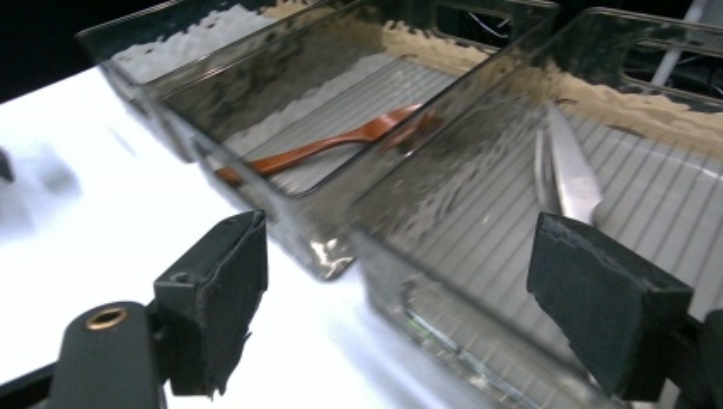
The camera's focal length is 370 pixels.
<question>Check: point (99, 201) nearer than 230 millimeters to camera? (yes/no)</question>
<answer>No</answer>
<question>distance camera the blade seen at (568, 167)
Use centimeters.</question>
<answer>In camera coordinates, the blade seen at (568, 167) has a depth of 23.8 centimeters.</answer>
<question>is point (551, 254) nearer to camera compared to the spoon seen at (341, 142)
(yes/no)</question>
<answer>Yes</answer>
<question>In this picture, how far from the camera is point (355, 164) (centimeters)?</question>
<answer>Point (355, 164) appears at a camera distance of 18.2 centimeters.</answer>
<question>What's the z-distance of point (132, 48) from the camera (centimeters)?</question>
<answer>The estimated depth of point (132, 48) from the camera is 37.7 centimeters.</answer>
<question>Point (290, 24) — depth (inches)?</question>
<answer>The camera is separated from point (290, 24) by 12.6 inches.</answer>
